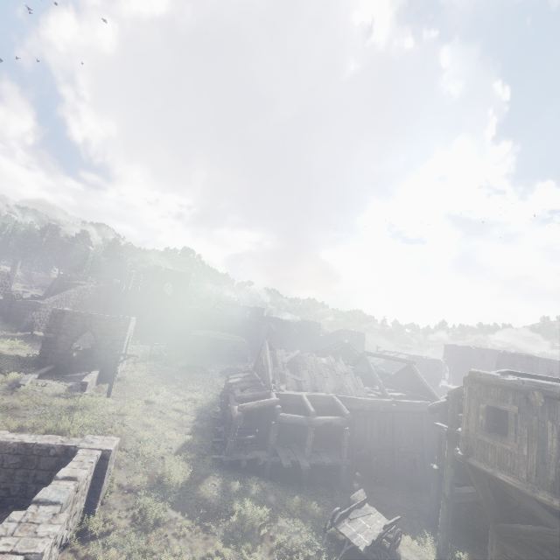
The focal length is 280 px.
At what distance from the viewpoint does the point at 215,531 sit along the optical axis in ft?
36.7

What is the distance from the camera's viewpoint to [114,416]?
17156 mm

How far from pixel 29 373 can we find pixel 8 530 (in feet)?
59.2

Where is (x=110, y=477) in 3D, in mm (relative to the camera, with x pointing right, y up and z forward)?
(-7403, -8627, 12242)

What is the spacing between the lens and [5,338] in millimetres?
29062

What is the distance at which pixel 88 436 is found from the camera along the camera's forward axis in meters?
11.7

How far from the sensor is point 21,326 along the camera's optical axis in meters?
32.4

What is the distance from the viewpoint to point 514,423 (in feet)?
29.9

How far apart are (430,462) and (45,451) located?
75.5 ft

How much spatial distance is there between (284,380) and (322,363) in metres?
4.08

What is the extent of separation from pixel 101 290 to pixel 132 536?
38.9m

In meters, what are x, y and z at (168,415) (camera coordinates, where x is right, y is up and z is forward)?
(-8.37, -10.14, 21.00)

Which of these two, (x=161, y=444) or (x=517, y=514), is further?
(x=161, y=444)

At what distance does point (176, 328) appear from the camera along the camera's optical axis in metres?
46.1

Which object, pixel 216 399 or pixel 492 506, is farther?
pixel 216 399

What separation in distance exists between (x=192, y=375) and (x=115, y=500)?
20376 mm

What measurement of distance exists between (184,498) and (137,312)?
37.3 meters

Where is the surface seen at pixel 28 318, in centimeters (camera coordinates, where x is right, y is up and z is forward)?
(-2942, -455, 3275)

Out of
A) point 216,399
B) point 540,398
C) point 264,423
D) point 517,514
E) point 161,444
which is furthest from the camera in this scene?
point 216,399

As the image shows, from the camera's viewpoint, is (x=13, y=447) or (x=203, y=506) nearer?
(x=13, y=447)

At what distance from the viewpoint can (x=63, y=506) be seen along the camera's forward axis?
778 centimetres

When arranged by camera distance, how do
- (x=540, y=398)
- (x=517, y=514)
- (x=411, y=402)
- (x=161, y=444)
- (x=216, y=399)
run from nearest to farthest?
1. (x=540, y=398)
2. (x=517, y=514)
3. (x=161, y=444)
4. (x=411, y=402)
5. (x=216, y=399)

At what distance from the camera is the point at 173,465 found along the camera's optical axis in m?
14.2
